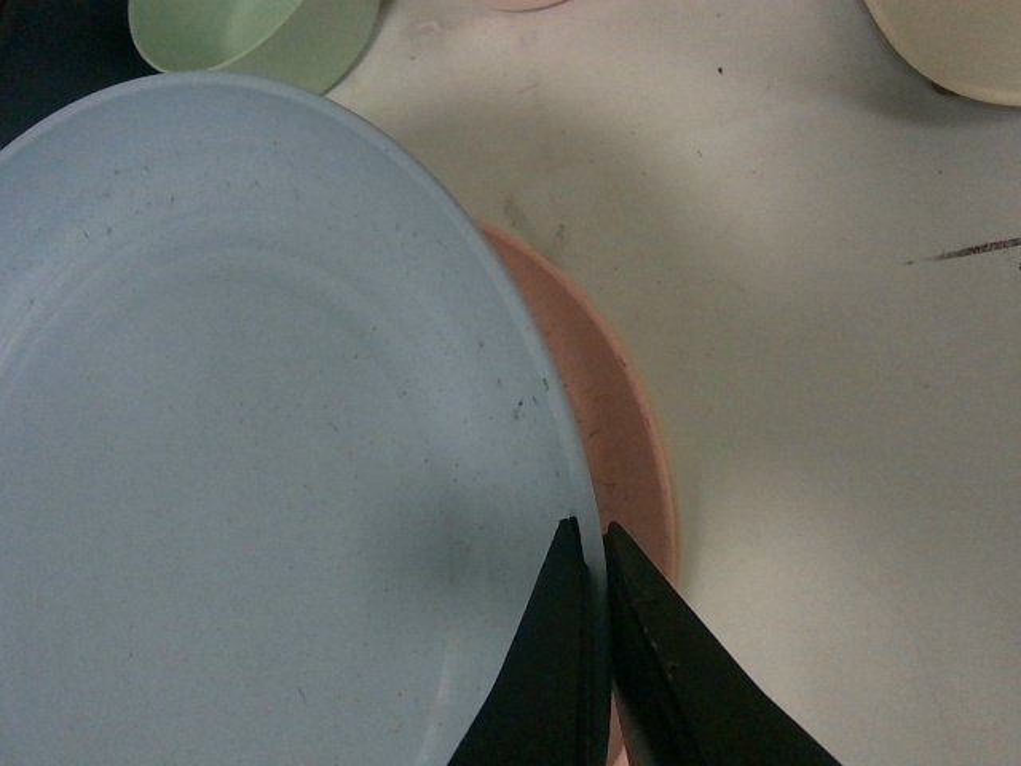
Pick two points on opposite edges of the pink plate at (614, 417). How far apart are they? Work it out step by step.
Real span ≈ 10.9 cm
Edges: (540, 255), (673, 581)
Span in pixels = √((673 − 540)² + (581 − 255)²) = 352 px
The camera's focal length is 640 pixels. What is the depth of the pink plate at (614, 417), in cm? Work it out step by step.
Depth = focal length × real span ÷ span in pixels = 640 × 10.9 ÷ 352 = 19.8 cm
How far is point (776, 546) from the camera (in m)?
0.189
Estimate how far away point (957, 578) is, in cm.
16.9
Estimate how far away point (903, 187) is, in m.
0.194
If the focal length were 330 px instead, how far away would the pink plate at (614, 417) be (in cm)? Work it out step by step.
Depth = focal length × real span ÷ span in pixels = 330 × 10.9 ÷ 352 = 10.2 cm
